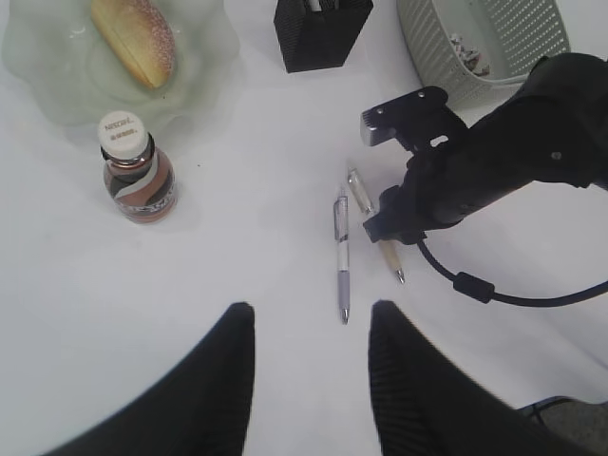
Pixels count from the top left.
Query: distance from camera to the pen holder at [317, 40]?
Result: about 49.9 centimeters
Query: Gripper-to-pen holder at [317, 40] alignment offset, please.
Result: 0.9 centimeters to the right and 6.5 centimeters up
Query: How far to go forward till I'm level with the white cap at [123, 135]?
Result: about 22.3 centimeters
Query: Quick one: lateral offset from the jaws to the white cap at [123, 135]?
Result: 13.0 centimeters to the left
